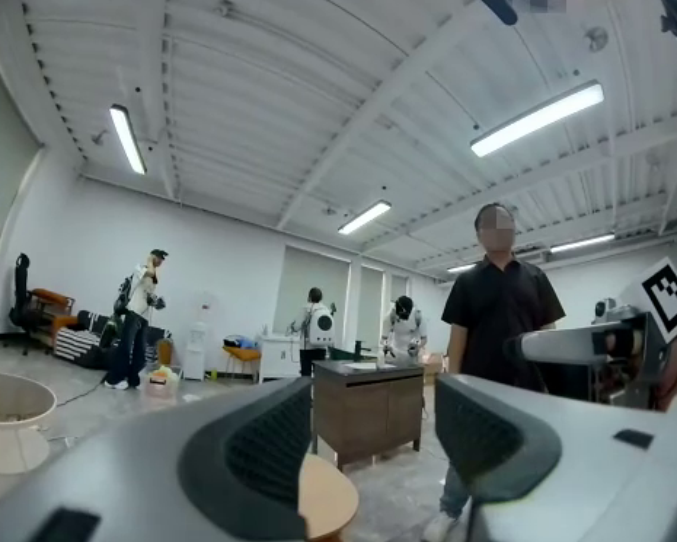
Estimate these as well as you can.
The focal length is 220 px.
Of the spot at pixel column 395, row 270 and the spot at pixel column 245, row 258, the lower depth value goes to the spot at pixel column 245, row 258.
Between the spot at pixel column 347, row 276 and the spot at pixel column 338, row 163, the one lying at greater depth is the spot at pixel column 347, row 276.
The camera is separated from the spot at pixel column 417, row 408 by one hundred fifty-two centimetres.
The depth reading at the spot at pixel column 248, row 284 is three hundred seventy-nine centimetres.
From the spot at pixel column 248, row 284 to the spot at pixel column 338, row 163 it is two hundred fifty-two centimetres.
